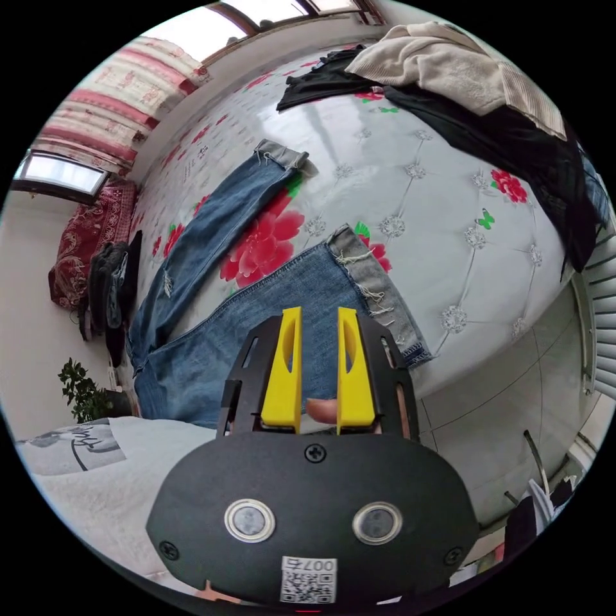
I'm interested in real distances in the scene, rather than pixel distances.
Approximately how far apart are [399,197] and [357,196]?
0.07 m

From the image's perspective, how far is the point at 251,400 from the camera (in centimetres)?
6.6

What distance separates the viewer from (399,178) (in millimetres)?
216

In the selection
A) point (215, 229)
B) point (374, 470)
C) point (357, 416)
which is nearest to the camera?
point (374, 470)

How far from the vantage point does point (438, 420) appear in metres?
0.82

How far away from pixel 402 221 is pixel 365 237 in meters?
0.06

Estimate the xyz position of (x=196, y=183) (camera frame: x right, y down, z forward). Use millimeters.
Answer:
(-407, -469, 467)

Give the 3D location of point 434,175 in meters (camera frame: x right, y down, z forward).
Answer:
(0.198, -0.222, 0.193)

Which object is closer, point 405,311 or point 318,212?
point 405,311

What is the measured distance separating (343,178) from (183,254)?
1.427 ft

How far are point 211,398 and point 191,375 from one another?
9.6 centimetres

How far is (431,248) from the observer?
0.20 metres

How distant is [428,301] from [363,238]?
0.12 m

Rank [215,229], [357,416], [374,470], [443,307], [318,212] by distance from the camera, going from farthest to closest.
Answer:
[215,229] > [318,212] > [443,307] > [357,416] > [374,470]

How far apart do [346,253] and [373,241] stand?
4.6cm

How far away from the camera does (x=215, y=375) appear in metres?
0.33

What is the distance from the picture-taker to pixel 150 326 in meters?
0.48

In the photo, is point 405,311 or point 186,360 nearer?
point 405,311

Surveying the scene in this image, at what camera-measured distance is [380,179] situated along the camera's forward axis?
0.23 metres

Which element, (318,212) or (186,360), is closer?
(318,212)

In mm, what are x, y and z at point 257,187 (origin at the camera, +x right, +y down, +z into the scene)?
(-112, -273, 322)

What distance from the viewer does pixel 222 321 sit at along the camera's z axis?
0.32m

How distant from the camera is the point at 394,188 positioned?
8.63 inches
